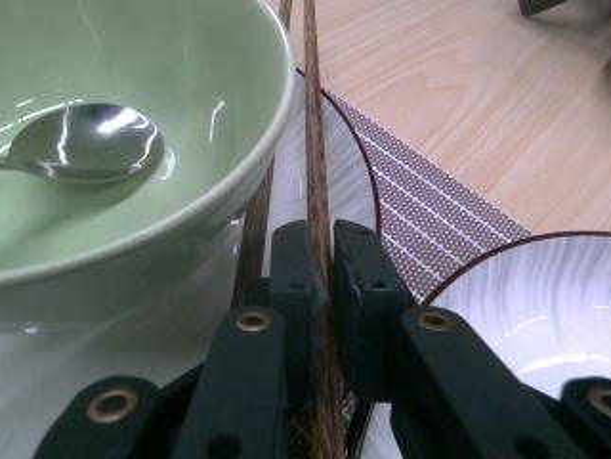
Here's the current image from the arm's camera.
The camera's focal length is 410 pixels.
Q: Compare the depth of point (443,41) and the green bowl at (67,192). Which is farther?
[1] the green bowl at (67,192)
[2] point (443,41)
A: 2
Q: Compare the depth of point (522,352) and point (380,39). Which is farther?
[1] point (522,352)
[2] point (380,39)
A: 2
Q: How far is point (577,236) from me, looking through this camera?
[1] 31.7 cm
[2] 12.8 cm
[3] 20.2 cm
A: 2
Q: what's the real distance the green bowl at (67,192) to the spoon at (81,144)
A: 2.2 cm
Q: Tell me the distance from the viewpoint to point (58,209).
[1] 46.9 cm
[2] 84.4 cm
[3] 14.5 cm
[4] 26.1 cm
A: 3
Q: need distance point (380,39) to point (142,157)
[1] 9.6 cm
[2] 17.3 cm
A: 2
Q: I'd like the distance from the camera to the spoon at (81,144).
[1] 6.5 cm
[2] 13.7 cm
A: 2
